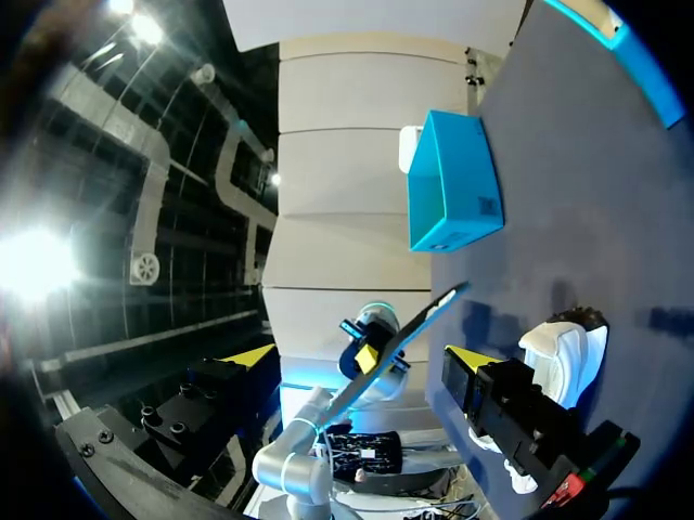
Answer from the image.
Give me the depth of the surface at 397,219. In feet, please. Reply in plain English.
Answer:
From where the picture was taken, the surface at 397,219 is about 6.6 feet away.
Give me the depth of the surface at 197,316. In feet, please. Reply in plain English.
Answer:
From where the picture was taken, the surface at 197,316 is about 12.0 feet away.
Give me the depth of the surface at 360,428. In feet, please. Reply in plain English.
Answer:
From where the picture was taken, the surface at 360,428 is about 5.8 feet away.
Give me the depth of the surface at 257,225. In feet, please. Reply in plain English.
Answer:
From where the picture was taken, the surface at 257,225 is about 17.3 feet away.
